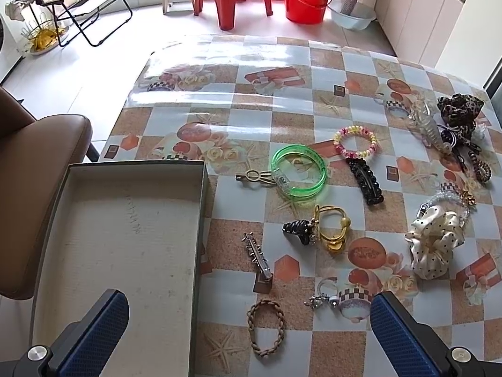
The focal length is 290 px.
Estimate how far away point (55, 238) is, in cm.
32.7
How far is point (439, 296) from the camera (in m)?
0.31
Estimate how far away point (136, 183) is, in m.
0.38
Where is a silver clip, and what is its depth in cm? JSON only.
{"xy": [253, 249], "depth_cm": 33.7}
